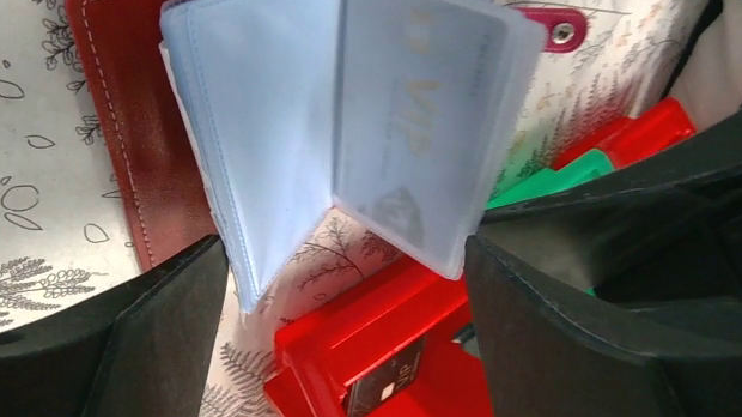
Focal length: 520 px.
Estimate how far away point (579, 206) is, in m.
0.166
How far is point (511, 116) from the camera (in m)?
0.141
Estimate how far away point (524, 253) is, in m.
0.183
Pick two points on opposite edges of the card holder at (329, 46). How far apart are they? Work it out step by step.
Physical span ≈ 8.7 cm
Edges: (199, 161), (525, 90)
Apparent span = √((525 - 199)² + (161 - 90)²) = 334 px
